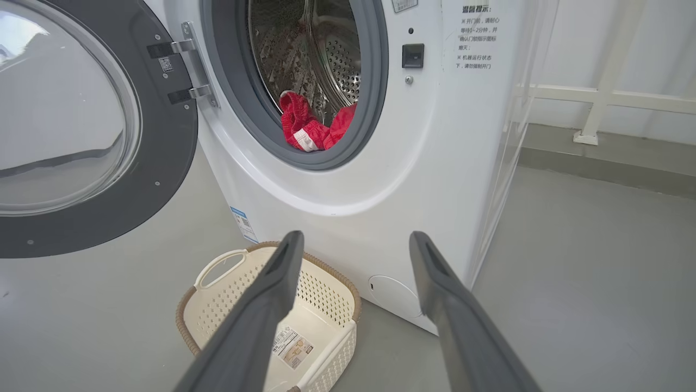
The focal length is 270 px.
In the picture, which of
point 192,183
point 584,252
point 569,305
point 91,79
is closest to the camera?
point 91,79

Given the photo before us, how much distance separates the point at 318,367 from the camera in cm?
34.3

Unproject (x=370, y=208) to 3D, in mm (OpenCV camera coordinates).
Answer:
(35, -15, 397)

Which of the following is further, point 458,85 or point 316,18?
point 316,18

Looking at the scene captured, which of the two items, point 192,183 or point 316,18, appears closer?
point 316,18

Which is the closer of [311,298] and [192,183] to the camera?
[311,298]

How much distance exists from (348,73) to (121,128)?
0.543 meters

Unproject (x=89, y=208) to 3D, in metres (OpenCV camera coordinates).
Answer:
(-0.433, -0.018, 0.435)

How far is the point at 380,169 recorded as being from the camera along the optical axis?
1.219ft

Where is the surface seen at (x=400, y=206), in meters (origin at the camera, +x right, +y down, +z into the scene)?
(0.072, -0.017, 0.362)

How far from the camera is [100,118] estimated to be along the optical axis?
41.0 centimetres

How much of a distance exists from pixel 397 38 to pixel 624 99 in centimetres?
105.7

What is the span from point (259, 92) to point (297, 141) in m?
0.144

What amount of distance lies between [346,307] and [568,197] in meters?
0.796

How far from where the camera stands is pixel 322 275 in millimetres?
510

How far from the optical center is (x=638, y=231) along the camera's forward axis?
67.3 cm

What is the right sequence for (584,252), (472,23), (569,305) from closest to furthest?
(472,23)
(569,305)
(584,252)

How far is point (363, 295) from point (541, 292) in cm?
38.7

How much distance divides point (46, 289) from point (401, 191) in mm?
1039

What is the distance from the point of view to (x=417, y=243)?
9.7 centimetres

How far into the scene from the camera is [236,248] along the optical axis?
79.6 cm

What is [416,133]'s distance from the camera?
0.307 metres

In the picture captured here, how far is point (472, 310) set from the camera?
71mm
